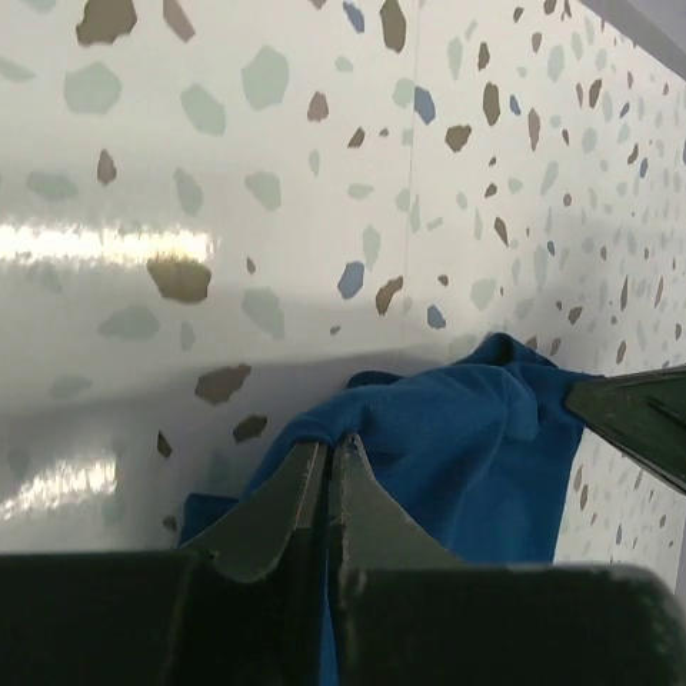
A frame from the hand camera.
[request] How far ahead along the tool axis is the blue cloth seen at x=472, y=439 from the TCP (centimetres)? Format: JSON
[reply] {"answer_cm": 3.9}
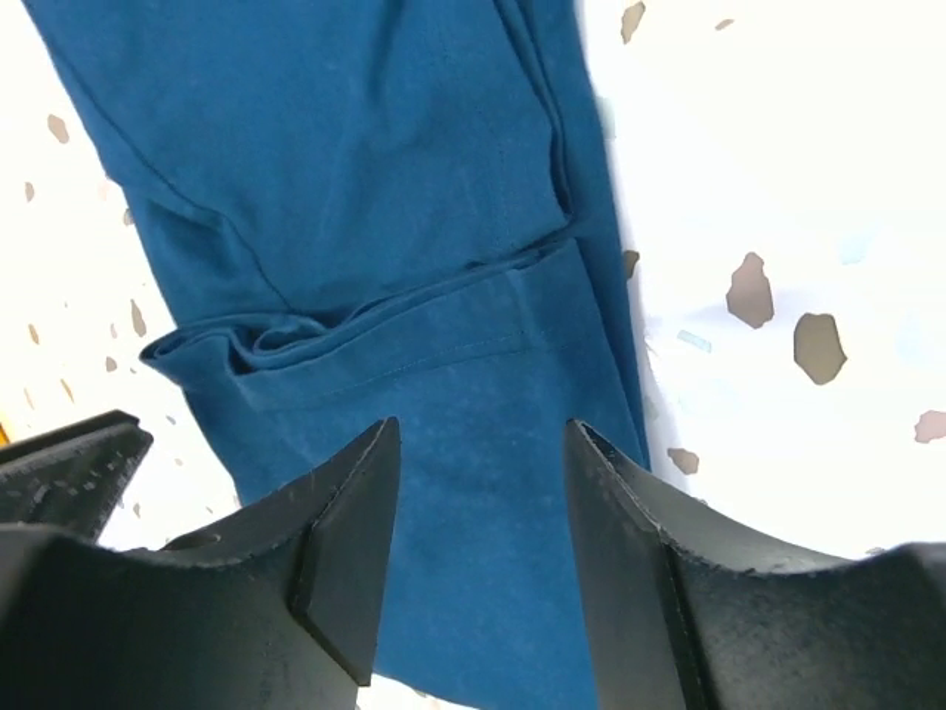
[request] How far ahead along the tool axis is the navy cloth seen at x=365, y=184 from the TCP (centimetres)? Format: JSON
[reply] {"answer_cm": 9.5}
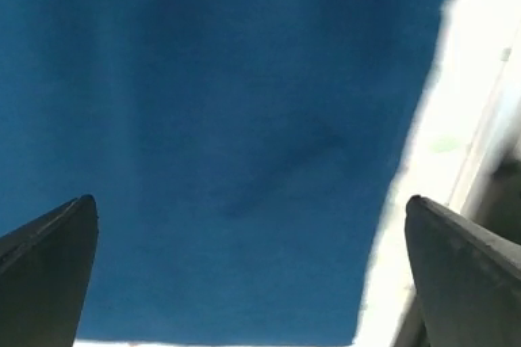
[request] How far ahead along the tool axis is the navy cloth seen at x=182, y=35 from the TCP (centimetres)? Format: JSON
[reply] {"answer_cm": 7.3}
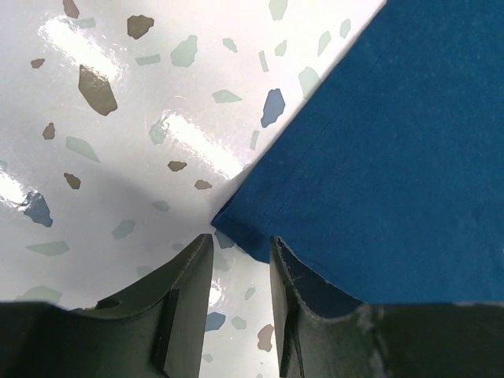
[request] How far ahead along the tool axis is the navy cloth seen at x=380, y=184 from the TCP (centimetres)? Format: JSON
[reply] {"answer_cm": 6.2}
